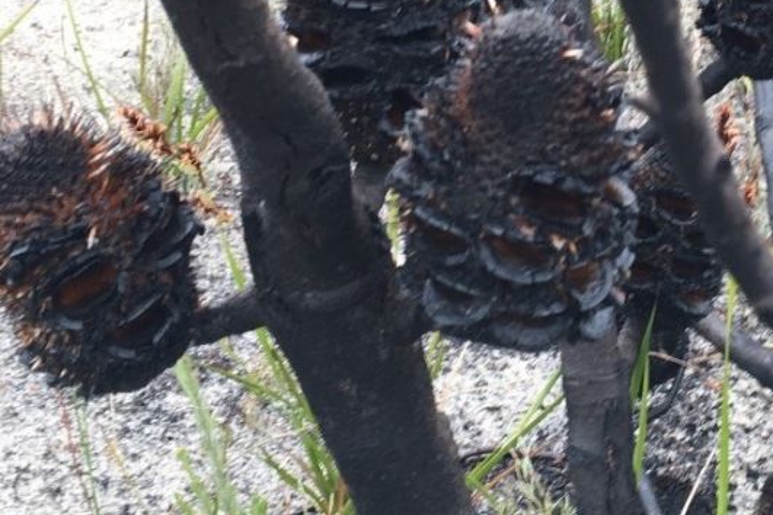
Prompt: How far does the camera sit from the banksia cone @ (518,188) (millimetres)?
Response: 737 mm

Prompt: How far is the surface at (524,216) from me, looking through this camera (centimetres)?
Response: 73.6 cm

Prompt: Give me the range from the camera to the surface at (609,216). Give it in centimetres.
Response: 74.5 cm

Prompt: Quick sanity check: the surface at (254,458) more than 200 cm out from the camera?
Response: no

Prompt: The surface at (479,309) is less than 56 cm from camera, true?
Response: no

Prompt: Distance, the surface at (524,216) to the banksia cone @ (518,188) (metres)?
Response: 0.008 m

